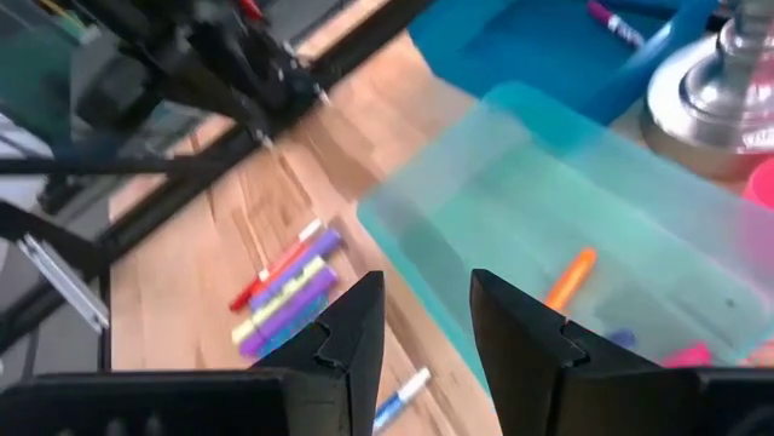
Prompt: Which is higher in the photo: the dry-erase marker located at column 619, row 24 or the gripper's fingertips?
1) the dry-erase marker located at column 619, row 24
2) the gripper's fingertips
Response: 1

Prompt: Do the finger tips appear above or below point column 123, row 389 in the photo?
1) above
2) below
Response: 1

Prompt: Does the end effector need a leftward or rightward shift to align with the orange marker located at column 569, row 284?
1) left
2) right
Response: 2

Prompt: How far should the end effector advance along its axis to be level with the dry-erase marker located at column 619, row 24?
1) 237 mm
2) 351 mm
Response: 2

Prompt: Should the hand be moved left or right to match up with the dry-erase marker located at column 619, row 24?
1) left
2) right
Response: 2

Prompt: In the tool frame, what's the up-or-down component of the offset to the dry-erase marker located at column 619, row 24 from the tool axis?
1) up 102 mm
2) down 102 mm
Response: 1

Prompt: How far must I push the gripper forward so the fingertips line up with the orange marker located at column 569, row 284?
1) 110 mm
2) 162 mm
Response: 2

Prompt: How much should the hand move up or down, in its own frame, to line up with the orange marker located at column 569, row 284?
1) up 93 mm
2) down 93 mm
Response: 2

